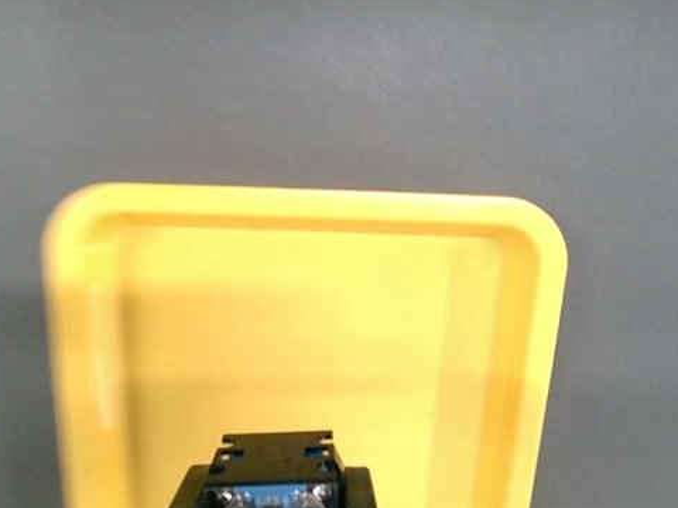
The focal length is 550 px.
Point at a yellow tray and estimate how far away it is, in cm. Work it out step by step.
Location: (386, 321)
Endpoints: (54, 371), (550, 369)
Span in pixels = sqrt((550 - 54)^2 + (371 - 369)^2) = 496 px
Real span: about 26.7 cm
Depth = focal length * real span / span in pixels = 550 * 26.7 / 496 = 29.6 cm
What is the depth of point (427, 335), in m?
0.318
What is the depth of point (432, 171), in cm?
29.6
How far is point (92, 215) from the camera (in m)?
0.268
